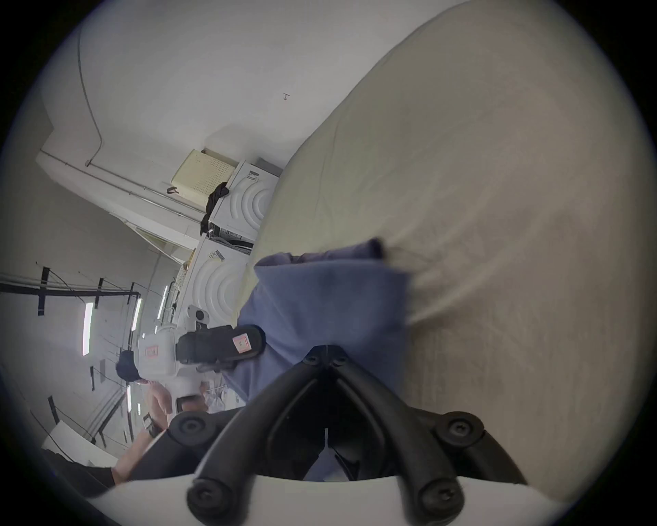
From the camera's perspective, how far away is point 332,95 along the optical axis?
77.4 centimetres

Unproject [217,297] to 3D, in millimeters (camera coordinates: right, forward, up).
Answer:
(-670, 1038, -204)

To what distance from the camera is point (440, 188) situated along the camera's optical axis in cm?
12.3

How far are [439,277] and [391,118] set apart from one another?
0.242m

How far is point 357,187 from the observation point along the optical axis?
0.769 feet

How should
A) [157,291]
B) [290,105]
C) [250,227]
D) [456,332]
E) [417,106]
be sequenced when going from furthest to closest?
[157,291]
[250,227]
[290,105]
[417,106]
[456,332]

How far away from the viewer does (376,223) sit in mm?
177

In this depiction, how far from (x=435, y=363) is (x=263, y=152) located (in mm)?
1618

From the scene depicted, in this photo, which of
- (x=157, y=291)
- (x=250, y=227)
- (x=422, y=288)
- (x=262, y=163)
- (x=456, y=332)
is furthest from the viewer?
(x=157, y=291)

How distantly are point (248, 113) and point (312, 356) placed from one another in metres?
1.434

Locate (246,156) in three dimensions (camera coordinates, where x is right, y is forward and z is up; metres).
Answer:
(-0.681, 1.363, 0.887)

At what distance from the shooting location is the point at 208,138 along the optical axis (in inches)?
46.22

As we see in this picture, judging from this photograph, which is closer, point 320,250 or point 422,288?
point 422,288

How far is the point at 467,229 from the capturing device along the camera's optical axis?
97 mm

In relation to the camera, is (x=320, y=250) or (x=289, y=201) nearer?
(x=320, y=250)

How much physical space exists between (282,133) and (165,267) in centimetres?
631.4

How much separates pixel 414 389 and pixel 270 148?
1565mm

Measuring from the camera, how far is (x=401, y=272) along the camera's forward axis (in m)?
0.130

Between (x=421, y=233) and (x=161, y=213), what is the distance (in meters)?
2.382

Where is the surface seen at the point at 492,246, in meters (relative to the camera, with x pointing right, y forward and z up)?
(0.089, 0.081, 0.009)

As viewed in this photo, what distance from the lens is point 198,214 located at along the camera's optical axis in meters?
1.748

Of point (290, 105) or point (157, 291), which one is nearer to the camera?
point (290, 105)

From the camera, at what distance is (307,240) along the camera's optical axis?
320mm
